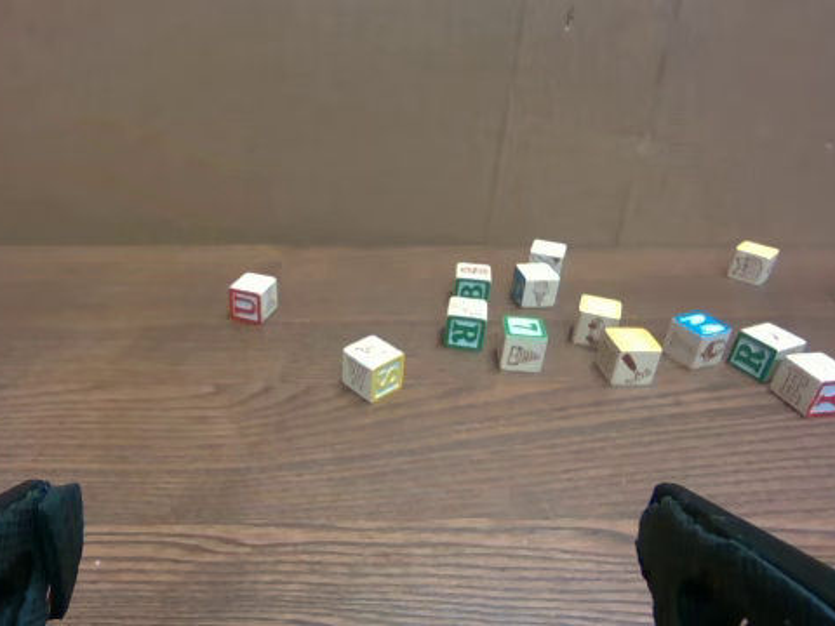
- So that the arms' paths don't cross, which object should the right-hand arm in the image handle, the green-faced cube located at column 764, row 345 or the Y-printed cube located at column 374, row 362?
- the green-faced cube
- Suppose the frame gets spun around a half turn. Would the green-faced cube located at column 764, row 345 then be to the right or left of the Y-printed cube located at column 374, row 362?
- left
